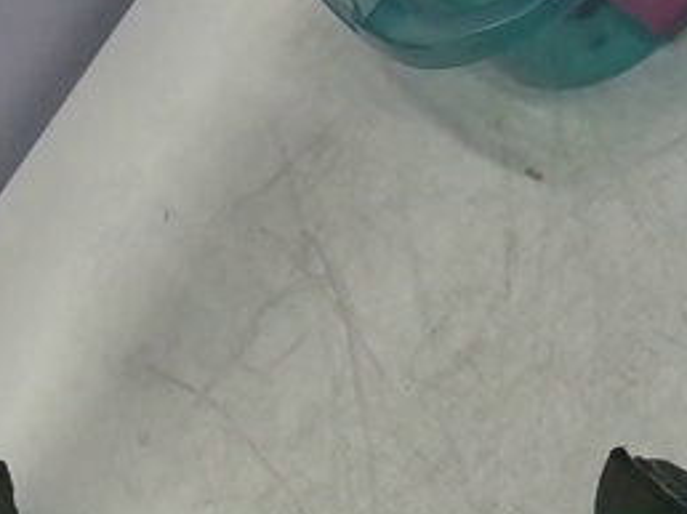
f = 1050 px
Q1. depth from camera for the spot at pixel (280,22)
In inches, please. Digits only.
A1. 24.1

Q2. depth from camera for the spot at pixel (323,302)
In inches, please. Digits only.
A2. 19.2

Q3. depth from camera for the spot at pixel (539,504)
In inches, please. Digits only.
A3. 14.7

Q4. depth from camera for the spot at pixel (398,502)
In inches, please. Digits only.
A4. 16.2

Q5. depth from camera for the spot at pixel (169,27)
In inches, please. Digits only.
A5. 27.1

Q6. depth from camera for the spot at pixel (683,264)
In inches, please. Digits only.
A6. 15.1

